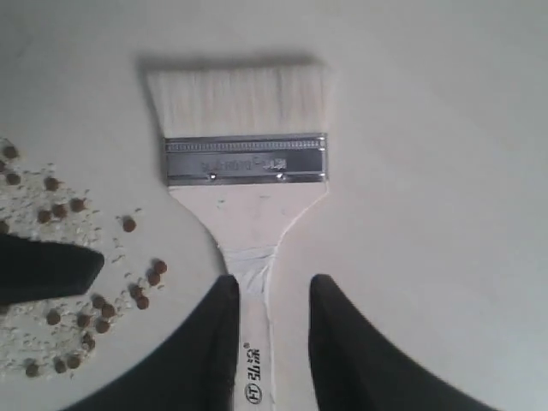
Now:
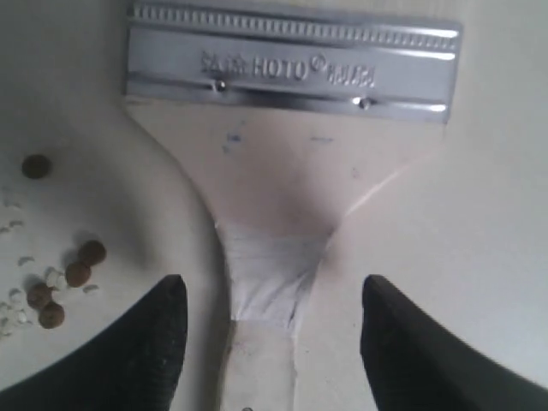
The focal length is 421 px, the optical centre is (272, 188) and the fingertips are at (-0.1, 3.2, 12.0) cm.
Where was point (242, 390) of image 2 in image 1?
[241, 333]
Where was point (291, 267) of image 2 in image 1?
[258, 264]
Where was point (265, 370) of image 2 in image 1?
[251, 320]
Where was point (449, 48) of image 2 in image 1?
[321, 145]
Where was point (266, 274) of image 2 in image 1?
[246, 269]
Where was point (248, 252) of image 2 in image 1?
[236, 258]
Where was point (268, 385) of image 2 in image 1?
[253, 329]
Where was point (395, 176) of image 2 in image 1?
[305, 212]
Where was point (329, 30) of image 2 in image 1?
[259, 144]
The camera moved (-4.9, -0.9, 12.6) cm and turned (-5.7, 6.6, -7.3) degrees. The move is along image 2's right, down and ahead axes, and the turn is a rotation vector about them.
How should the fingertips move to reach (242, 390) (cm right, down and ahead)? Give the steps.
Same point in image 1: (241, 333)
Lens distortion: small
Without the rotation = (241, 333) rotated by (5.7, -6.6, 7.3) degrees = (178, 282)
Parallax in y = 282 - 390 = -108 px
Pixels from centre = 282 - 188 = 94 px
Depth = (focal length × move down - pixels from centre × move ahead) / parallax = (421 × (-0.9) - 94 × 12.6) / (-108) = (-378.9 - 1184.4) / (-108) = -1563.3 / (-108) = 14.5 cm
Right of the camera = (x - centre x) × depth / focal length = (242 - 272) × 14.5 / 421 = -1.0 cm
Down from the camera = (y - centre y) × depth / focal length = (390 - 188) × 14.5 / 421 = 7.0 cm
From the fingertips = (right, down, depth) - fingertips = (-1.0, 7.0, 14.5) - (-0.1, 3.2, 12.0) = (-0.9, 3.8, 2.5) cm
Would closing now pinch that exact spot? no
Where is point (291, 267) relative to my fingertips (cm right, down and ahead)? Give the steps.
Same point in image 1: (258, 264)
Lens distortion: small
Without the rotation = (258, 264) rotated by (5.7, -6.6, 7.3) degrees = (203, 217)
Parallax in x = 203 - 291 = -88 px
Pixels from centre = 203 - 272 = -69 px
Depth = (focal length × move right - pixels from centre × move ahead) / parallax = (421 × (-4.9) - (-69) × 12.6) / (-88) = (-2062.9 - (-869.4)) / (-88) = -1193.5 / (-88) = 13.6 cm
Right of the camera = (x - centre x) × depth / focal length = (291 - 272) × 13.6 / 421 = 0.6 cm
Down from the camera = (y - centre y) × depth / focal length = (267 - 188) × 13.6 / 421 = 2.6 cm
From the fingertips = (right, down, depth) - fingertips = (0.6, 2.6, 13.6) - (-0.1, 3.2, 12.0) = (0.7, -0.6, 1.6) cm
Would closing now pinch that exact spot? no
